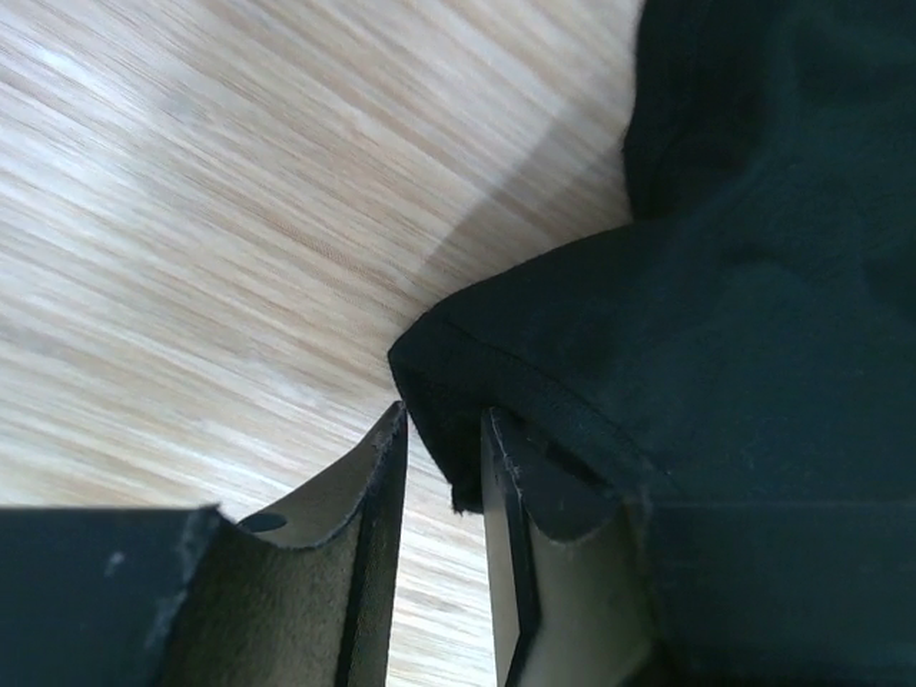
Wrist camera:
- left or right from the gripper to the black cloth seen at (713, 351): right
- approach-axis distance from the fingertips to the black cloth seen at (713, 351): 0.8 inches
